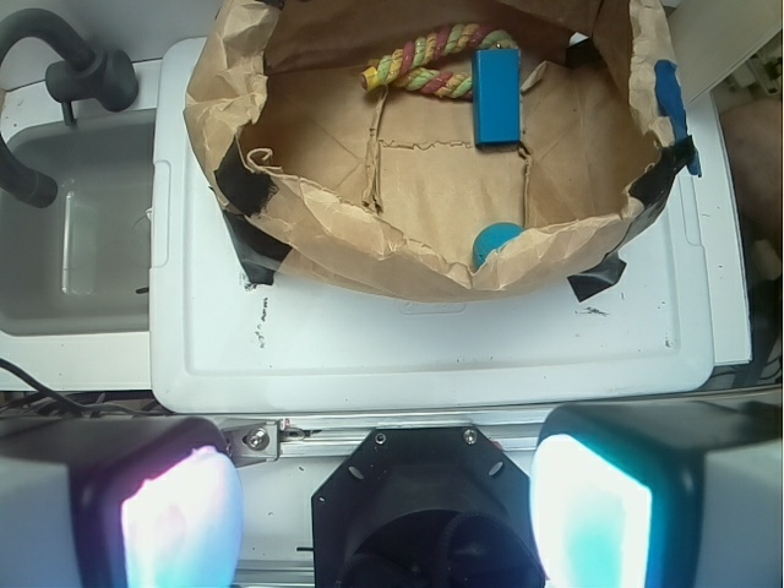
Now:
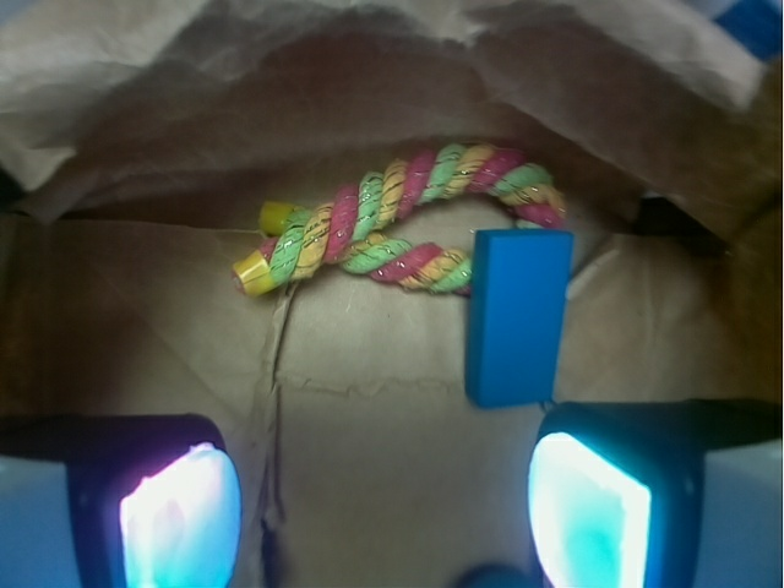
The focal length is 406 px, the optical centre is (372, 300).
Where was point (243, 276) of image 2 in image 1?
[365, 74]
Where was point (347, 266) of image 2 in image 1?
[410, 85]
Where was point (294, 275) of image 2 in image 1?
[387, 77]
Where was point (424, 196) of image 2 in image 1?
[446, 48]
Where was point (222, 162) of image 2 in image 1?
[348, 42]
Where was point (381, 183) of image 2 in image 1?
[425, 39]
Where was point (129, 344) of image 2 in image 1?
[304, 129]
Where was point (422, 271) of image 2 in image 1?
[448, 82]
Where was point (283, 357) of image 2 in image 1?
[380, 132]
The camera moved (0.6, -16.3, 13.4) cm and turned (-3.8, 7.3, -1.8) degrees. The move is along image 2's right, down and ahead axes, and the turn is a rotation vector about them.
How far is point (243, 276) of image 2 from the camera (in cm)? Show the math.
In image 1: (365, 74)
Lens distortion: small
Corrected for the turn = (365, 74) rotated by (3.8, -7.3, 1.8) degrees = (319, 34)
Disparity in y = 34 - 276 = -242 px
Pixels from centre = 34 - 300 = -266 px
Depth = (focal length * move down - pixels from centre * move ahead) / disparity = (406 * (-16.3) - (-266) * 13.4) / (-242) = (-6617.8 - (-3564.4)) / (-242) = -3053.4 / (-242) = 12.6 cm
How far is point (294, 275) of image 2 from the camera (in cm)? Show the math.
In image 1: (387, 77)
Lens distortion: small
Corrected for the turn = (387, 77) rotated by (3.8, -7.3, 1.8) degrees = (342, 40)
Disparity in y = 40 - 275 = -235 px
Pixels from centre = 40 - 300 = -260 px
Depth = (focal length * move down - pixels from centre * move ahead) / disparity = (406 * (-16.3) - (-260) * 13.4) / (-235) = (-6617.8 - (-3484)) / (-235) = -3133.8 / (-235) = 13.3 cm
